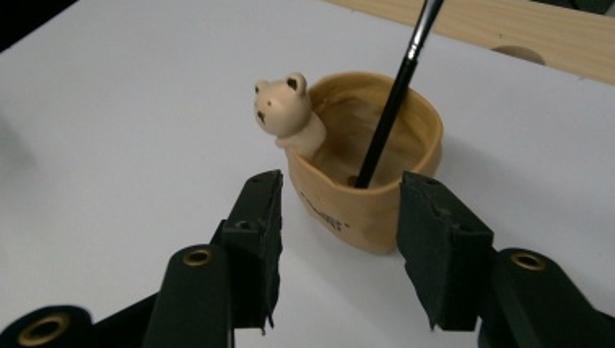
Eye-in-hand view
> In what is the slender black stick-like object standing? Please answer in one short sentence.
The slender black object is standing in a tan cup decorated with a small bear figure.
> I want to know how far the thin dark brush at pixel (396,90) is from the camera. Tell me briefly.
Depth: 169 mm.
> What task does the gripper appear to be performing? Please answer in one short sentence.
The gripper appears to be approaching a tan cup, possibly in order to grasp it.
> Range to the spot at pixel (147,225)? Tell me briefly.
I'd say 263 mm.
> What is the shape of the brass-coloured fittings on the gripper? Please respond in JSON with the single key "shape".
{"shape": "round"}
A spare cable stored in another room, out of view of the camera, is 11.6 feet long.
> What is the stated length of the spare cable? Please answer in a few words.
11.6 feet
